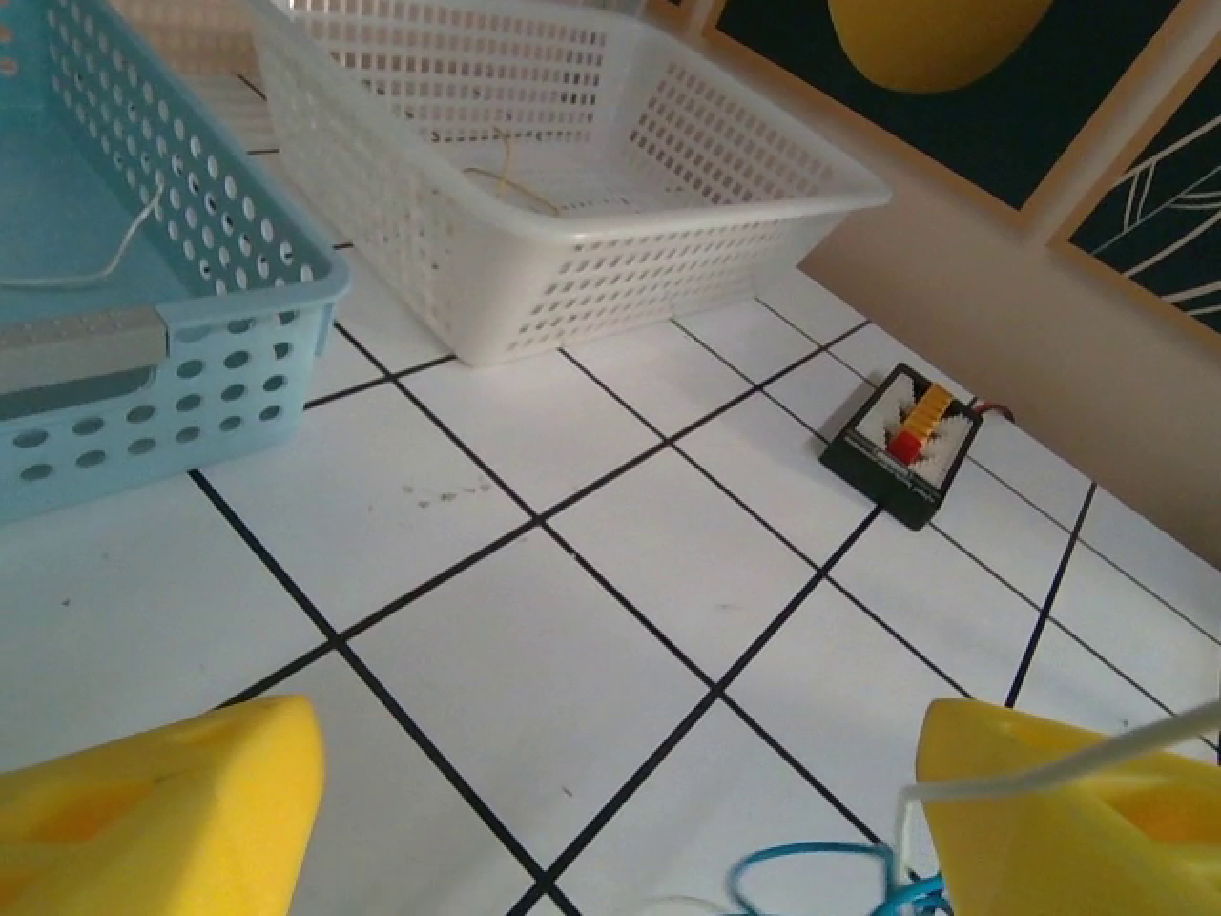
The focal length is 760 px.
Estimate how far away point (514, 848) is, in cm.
22.3
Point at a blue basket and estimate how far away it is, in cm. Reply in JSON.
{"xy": [176, 373], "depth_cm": 23.4}
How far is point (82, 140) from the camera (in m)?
0.371
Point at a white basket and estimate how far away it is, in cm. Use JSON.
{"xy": [693, 191], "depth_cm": 58.0}
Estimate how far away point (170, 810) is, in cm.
6.5
